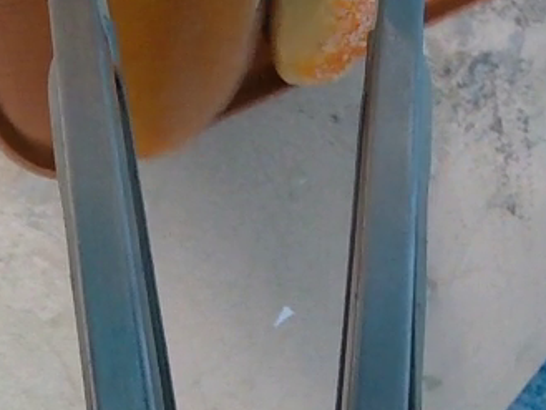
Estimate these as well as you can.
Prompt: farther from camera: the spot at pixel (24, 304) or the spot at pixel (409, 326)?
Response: spot at pixel (24, 304)

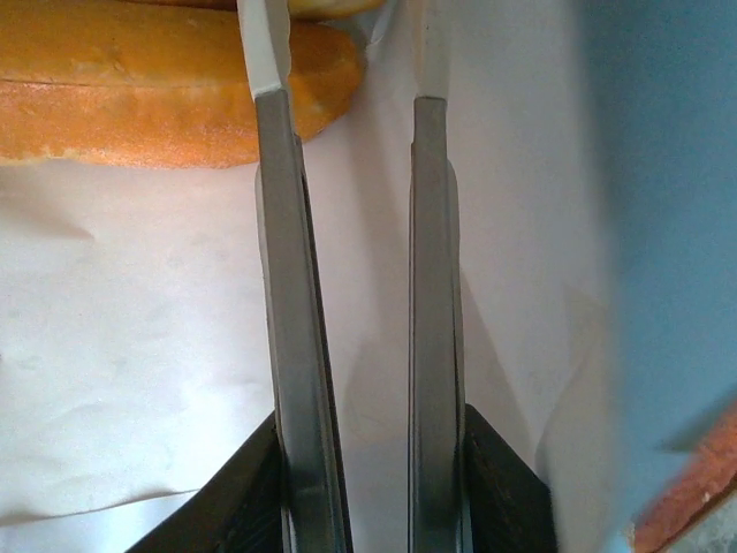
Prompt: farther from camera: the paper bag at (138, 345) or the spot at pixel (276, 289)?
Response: paper bag at (138, 345)

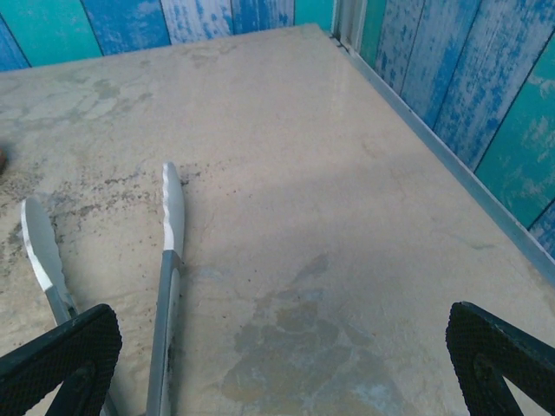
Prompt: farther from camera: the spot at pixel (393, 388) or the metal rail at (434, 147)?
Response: metal rail at (434, 147)

